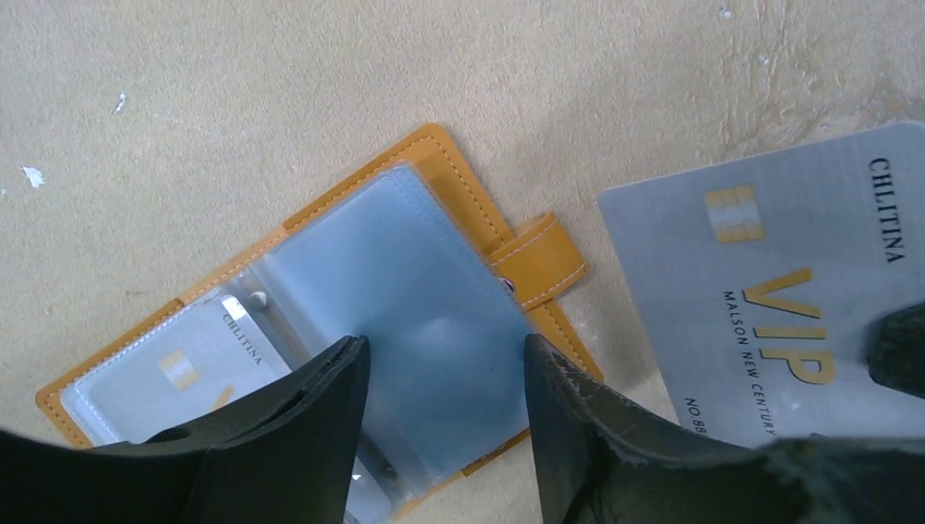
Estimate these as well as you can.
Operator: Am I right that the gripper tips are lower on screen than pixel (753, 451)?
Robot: No.
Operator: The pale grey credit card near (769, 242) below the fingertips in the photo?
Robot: No.
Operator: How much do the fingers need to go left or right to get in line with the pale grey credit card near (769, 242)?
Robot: Looks like 0.062 metres right.
